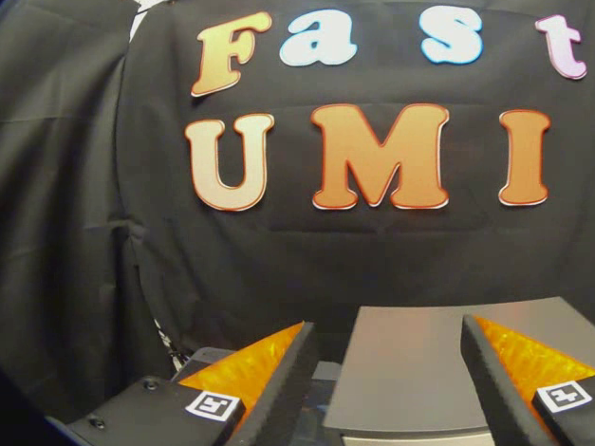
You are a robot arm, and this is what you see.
depth from camera for the spot at (176,238)
I need it in inches. Answer: About 41.0 inches
From this vantage point, how far off is the spot at (436,9)? I need it in inches. Answer: About 23.8 inches
what is the distance from camera to the spot at (521,56) minus the distance to the spot at (533,351)
I need it in inches. Answer: About 18.2 inches
From where this photo was taken, how far away is the spot at (224,96)? I need it in inches. Answer: About 34.2 inches
What depth does the camera see the spot at (585,114) at? I need it in inches. Answer: About 20.3 inches
Estimate the camera's range to the spot at (156,250). I need it in inches. Answer: About 41.5 inches
